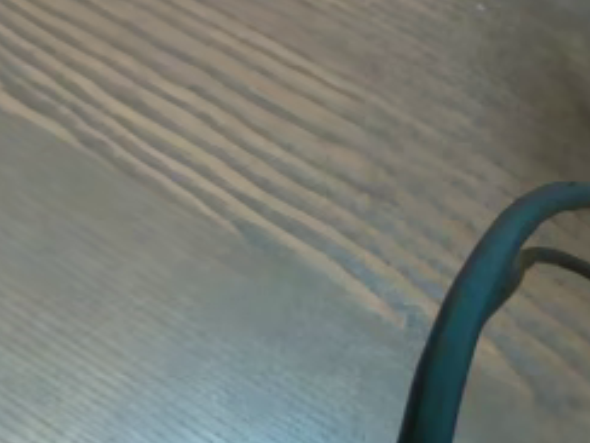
What is the depth value of the spot at pixel 291,371 (inches)? Round it.

13 in

Tell me the distance between the spot at pixel 492,30 and the spot at pixel 170,245. Answer in inches. Round it.

6 in

Say whether the spot at pixel 37,211 is located less than 7 in from the camera that shot this. Answer yes or no.

no

